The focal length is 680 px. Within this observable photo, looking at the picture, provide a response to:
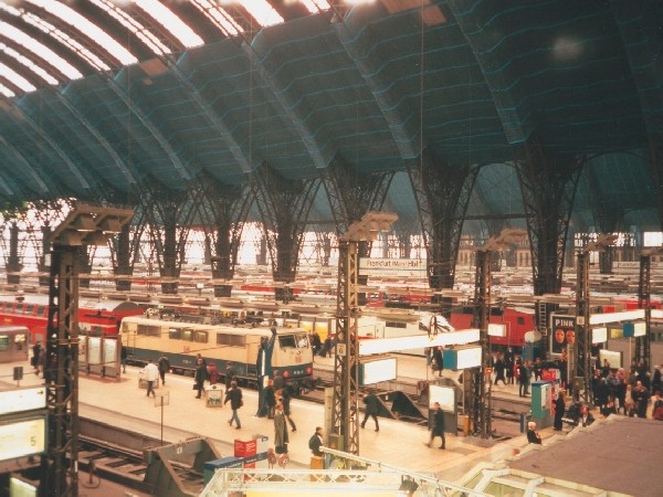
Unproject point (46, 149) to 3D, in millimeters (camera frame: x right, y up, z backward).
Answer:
(-20790, 7226, -49719)

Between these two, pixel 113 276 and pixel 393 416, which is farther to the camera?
pixel 113 276

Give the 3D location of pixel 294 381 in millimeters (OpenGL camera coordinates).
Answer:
(-1348, -4849, -24781)

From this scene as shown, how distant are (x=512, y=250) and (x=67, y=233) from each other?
2404 inches

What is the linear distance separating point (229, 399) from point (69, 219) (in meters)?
10.0

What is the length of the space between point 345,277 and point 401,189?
45.4 m

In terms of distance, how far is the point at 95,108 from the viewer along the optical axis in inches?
1642

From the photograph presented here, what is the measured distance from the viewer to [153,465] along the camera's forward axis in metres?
13.9

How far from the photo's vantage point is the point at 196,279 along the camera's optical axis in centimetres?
2920

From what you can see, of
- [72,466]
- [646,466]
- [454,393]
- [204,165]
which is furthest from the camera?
[204,165]

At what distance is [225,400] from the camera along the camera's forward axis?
812 inches

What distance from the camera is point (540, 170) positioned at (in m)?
29.3

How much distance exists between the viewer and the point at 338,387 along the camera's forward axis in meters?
15.7

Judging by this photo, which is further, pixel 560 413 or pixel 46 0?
pixel 46 0

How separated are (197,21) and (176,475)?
2404 centimetres

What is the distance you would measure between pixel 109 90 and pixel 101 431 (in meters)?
25.6

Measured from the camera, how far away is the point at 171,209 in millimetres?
47219

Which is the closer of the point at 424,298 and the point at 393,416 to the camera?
the point at 393,416

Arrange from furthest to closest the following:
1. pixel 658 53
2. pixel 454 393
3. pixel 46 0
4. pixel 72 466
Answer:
pixel 46 0 > pixel 658 53 > pixel 454 393 > pixel 72 466

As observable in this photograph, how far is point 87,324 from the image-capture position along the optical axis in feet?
102

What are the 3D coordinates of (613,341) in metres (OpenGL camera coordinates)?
(11.49, -3.80, -27.70)

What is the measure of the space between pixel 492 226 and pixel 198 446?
151 feet

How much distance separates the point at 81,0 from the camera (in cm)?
3294
